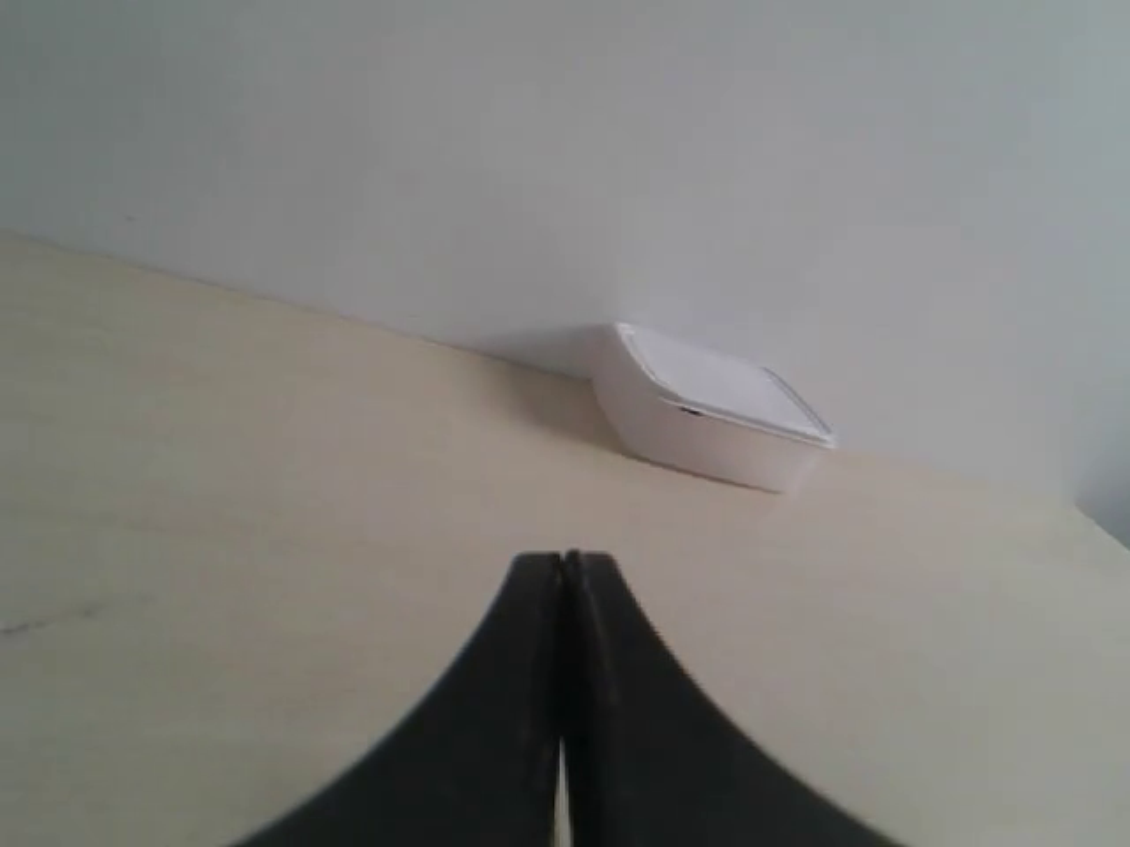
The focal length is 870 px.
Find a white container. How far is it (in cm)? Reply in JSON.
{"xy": [708, 413], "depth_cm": 65.8}
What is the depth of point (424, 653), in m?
0.408
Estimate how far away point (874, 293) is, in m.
0.801
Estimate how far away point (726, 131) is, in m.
0.687
